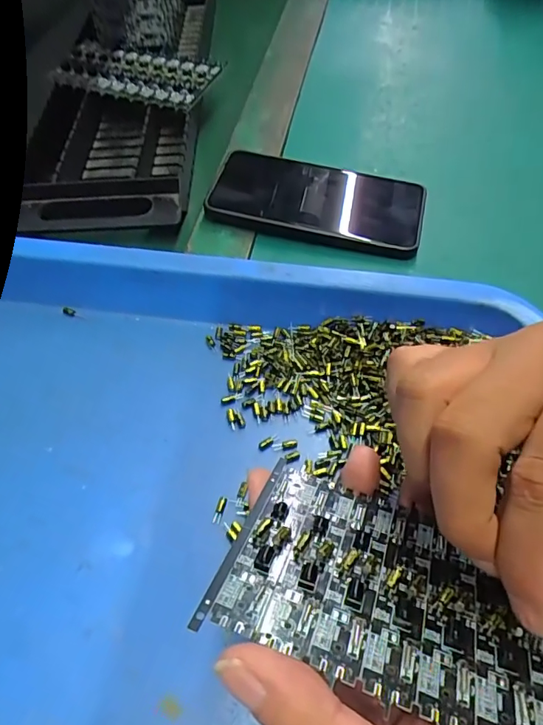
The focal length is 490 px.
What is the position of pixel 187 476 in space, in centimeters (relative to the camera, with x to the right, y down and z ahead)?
(-4.4, 6.0, 25.6)

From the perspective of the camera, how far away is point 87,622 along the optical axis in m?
0.222

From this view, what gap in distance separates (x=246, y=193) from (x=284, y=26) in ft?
0.959

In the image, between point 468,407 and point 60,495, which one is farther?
point 60,495

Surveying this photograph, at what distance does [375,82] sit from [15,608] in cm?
51.5

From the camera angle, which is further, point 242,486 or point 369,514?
point 242,486

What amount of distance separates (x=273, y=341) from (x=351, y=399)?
0.063 metres

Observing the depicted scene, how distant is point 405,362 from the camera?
0.603 feet

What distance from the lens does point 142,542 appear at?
0.784 ft

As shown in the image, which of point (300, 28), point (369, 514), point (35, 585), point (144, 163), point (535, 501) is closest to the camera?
point (535, 501)

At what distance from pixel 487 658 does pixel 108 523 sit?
0.177 metres

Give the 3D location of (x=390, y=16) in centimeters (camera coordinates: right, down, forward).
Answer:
(13.3, -38.5, 54.0)

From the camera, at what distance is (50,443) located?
271mm

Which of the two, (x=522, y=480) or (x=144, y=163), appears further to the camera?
(x=144, y=163)

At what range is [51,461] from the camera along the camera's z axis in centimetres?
26.5

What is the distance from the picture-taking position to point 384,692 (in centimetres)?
13.6

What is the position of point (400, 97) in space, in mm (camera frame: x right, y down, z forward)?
(125, -255, 467)

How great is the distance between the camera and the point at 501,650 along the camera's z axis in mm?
150

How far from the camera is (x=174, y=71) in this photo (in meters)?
0.442

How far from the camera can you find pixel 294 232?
36.1cm

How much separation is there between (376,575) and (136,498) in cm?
13.4

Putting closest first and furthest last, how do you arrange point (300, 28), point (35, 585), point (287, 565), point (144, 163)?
point (287, 565) → point (35, 585) → point (144, 163) → point (300, 28)

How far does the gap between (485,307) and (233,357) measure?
15.3 cm
